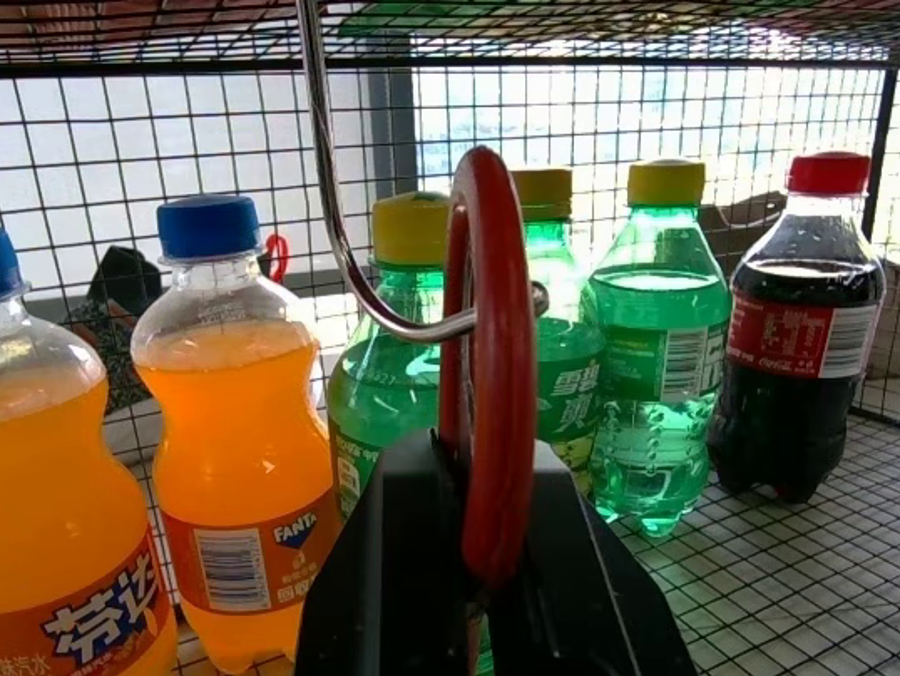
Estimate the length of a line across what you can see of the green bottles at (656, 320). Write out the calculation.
Real span ≈ 16.2 cm
Edge pixels: (656, 161), (656, 536)
Apparent span = 536 - 161 = 375 px
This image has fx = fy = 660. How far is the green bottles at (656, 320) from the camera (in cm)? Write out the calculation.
Distance = focal length · real span / apparent span = 660 · 16.2 / 375 = 28.5 cm
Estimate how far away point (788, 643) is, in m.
0.24
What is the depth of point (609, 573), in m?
0.06
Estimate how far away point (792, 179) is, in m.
0.29
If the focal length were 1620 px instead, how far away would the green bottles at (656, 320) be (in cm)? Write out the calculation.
Distance = focal length · real span / apparent span = 1620 · 16.2 / 375 = 70.0 cm
